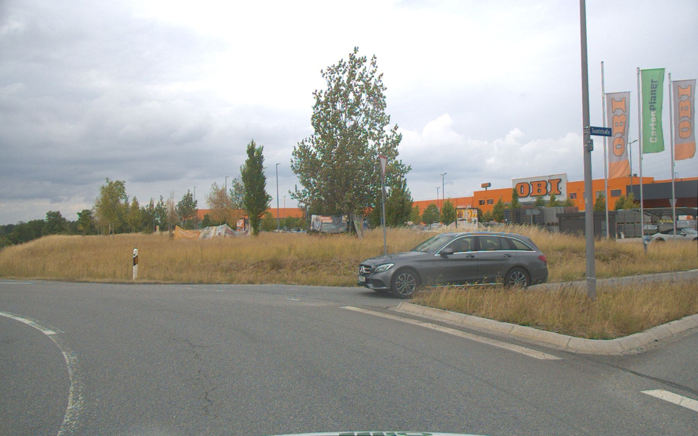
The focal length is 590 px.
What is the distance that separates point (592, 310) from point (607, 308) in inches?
9.3

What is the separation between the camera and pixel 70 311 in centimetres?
1108

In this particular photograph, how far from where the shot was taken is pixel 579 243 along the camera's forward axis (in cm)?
2443

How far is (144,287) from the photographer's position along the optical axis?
1620cm

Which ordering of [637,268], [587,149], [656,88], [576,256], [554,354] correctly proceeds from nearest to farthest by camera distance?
[554,354], [587,149], [637,268], [576,256], [656,88]

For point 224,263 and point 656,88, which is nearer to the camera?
point 224,263

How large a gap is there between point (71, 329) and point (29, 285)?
10830 millimetres

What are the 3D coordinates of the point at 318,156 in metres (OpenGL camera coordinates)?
(-2.15, 3.30, -34.98)

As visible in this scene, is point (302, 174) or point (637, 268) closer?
point (637, 268)

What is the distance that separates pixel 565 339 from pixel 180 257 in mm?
17359

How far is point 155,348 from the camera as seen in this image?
7.42 metres

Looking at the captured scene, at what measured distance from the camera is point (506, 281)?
11.9 m

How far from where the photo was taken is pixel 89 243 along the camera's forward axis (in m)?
37.4

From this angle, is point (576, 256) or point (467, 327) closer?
point (467, 327)

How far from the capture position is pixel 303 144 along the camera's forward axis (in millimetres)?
34811

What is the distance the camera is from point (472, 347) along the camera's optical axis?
7.36 meters

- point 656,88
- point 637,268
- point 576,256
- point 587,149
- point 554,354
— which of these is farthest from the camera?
point 656,88

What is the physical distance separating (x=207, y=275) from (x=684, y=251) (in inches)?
828

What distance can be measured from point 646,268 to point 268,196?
85.6 feet

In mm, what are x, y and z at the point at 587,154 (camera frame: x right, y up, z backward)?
(4185, 1036, -10566)

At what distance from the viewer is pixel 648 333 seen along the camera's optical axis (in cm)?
790

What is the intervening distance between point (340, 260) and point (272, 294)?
738 centimetres

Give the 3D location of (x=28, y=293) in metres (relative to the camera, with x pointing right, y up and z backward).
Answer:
(-8.40, -1.94, -15.13)
